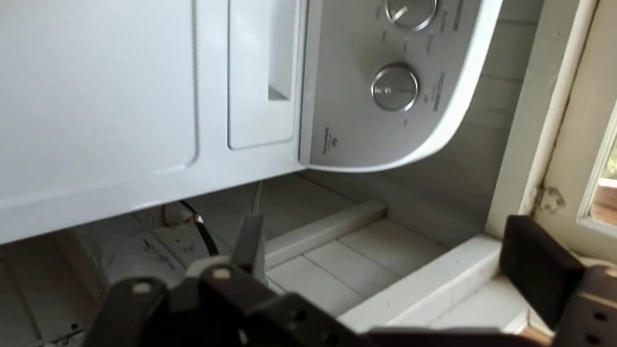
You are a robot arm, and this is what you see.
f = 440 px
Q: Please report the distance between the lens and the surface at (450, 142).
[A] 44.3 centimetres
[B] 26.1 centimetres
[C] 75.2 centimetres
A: C
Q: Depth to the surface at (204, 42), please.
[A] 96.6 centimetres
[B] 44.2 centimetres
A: B
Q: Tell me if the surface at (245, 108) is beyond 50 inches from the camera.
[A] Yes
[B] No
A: B
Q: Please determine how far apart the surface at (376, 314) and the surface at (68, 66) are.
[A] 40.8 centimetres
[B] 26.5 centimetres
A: A
